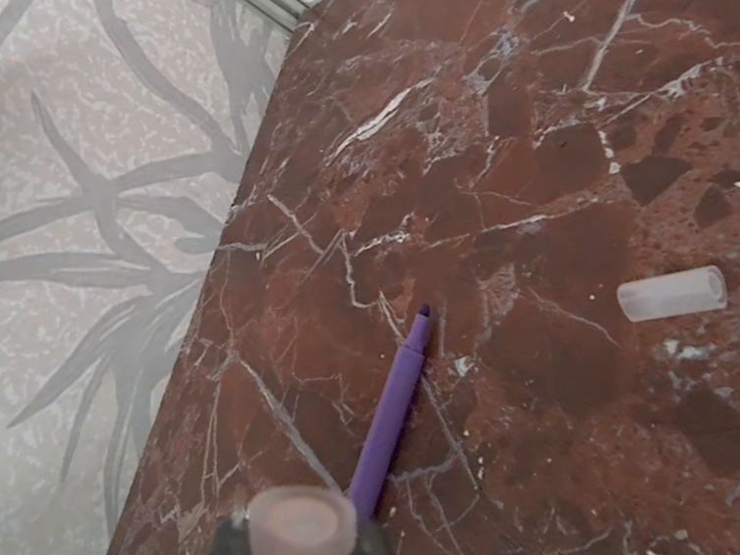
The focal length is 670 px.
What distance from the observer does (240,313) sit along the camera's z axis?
1.924ft

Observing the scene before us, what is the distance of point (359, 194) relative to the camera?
50.7 cm

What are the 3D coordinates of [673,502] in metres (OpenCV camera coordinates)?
(0.107, 0.073, 0.271)

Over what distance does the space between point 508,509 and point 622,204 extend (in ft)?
0.46

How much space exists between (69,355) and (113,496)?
0.14m

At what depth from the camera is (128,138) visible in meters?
0.69

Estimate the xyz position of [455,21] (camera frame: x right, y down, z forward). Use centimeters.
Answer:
(6.2, -18.1, 49.1)

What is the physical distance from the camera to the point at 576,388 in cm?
31.7

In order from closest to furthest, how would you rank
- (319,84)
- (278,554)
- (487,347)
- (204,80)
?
(278,554)
(487,347)
(319,84)
(204,80)

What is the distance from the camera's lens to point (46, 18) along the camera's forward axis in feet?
2.07

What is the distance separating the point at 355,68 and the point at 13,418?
44.6 cm

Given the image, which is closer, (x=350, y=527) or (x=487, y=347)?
(x=350, y=527)

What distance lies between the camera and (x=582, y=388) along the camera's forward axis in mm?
315

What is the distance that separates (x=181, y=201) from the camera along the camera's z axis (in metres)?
0.72

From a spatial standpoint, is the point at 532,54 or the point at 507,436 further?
the point at 532,54

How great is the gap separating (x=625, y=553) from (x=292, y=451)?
234 millimetres

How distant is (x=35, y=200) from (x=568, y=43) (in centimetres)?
51.3

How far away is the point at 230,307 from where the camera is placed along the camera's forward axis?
60.8 cm

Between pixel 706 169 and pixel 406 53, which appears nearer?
pixel 706 169

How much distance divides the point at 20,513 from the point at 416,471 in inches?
17.84

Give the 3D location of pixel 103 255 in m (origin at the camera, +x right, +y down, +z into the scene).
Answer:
(-0.281, -0.022, 0.673)

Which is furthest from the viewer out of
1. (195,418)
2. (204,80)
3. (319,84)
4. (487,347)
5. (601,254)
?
(204,80)

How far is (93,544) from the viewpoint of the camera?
0.67m
